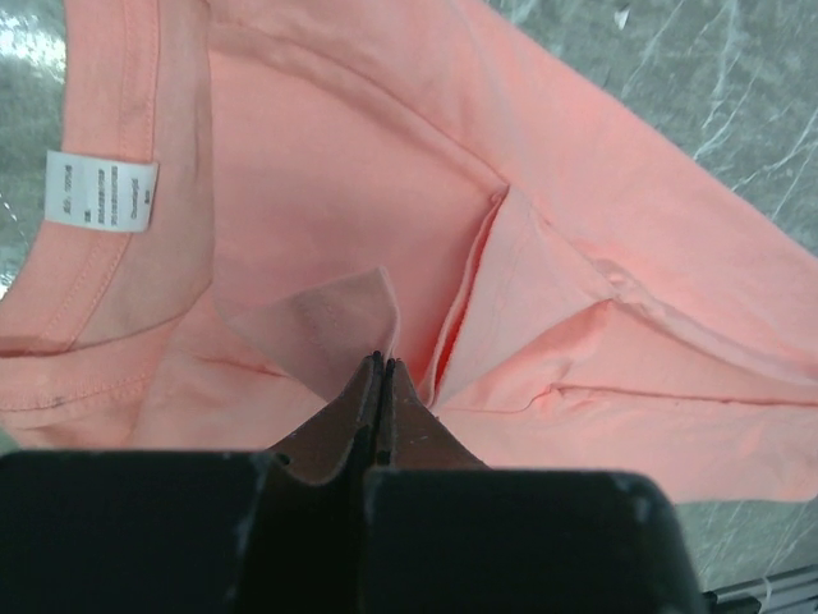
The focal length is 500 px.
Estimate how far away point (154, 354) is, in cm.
20.4
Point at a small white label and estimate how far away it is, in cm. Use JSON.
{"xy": [92, 192], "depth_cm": 17.6}
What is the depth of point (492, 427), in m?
0.292
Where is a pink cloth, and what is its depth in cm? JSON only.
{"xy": [390, 178], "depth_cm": 22.4}
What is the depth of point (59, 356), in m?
0.182
